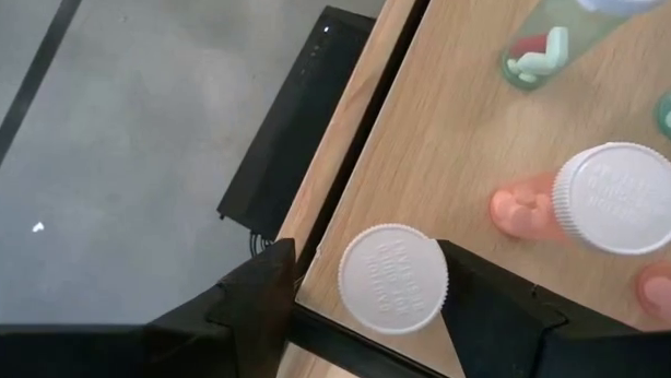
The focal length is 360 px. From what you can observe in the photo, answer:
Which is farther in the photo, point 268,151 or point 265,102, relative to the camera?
point 265,102

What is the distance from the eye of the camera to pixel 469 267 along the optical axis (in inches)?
3.33

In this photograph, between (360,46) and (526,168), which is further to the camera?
(360,46)

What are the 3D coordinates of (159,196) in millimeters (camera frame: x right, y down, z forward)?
(-574, 24, 1150)

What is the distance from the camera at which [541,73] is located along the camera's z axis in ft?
0.427

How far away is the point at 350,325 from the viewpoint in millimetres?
139

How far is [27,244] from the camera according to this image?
46.83 inches

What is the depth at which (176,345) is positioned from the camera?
4.0cm

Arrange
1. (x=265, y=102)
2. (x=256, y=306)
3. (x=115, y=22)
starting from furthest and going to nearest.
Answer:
(x=115, y=22), (x=265, y=102), (x=256, y=306)

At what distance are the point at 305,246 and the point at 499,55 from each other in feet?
0.621

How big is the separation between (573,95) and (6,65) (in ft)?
5.707

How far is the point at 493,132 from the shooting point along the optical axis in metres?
0.140

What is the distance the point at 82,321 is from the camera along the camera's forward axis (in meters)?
1.143

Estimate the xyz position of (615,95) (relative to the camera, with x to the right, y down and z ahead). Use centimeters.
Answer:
(10.8, -3.6, 13.4)

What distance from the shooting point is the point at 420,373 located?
0.428 ft

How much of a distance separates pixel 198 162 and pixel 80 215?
0.446 metres

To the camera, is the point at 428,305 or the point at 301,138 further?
the point at 301,138

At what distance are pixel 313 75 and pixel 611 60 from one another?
0.565 metres

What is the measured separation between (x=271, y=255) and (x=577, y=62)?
0.452 feet

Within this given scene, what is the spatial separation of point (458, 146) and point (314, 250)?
0.168m

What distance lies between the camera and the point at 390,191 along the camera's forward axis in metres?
0.142

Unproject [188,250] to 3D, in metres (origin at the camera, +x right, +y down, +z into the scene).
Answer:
(-0.467, 0.197, 1.123)

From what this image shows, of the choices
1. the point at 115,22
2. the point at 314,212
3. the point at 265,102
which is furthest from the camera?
the point at 115,22
